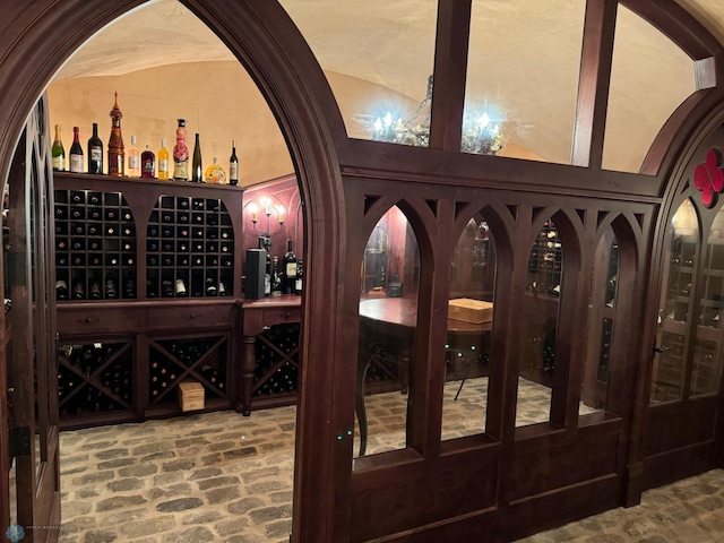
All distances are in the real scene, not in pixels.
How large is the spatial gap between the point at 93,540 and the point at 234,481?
2.72ft

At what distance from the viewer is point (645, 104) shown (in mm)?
3676

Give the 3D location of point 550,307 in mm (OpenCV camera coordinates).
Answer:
(1800, 340, 4664)

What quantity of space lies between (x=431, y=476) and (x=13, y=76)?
2216 millimetres

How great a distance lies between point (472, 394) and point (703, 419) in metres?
1.81

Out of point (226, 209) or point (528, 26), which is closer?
point (528, 26)

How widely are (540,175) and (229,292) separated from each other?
2.82 meters

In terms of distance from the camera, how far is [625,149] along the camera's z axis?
396cm

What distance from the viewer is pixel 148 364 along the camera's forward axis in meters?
3.94

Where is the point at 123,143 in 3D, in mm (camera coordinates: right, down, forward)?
(-2119, -1142, 4344)

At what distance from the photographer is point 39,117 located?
1.99 metres

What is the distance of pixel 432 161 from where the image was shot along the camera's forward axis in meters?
2.15

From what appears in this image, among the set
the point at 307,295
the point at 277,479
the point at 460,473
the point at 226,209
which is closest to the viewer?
the point at 307,295

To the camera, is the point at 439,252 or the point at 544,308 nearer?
the point at 439,252

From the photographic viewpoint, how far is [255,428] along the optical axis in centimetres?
389

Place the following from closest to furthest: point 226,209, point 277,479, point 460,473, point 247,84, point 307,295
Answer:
point 307,295 < point 460,473 < point 277,479 < point 226,209 < point 247,84

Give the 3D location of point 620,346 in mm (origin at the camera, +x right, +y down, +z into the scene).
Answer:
(1553, 452, 2934)

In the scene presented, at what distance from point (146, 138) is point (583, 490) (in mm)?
4409

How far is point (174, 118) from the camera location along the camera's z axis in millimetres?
4566

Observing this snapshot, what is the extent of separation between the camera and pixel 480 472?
2451 mm

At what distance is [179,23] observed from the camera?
3.06m

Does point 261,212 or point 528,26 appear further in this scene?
point 261,212

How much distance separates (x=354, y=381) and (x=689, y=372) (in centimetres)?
254
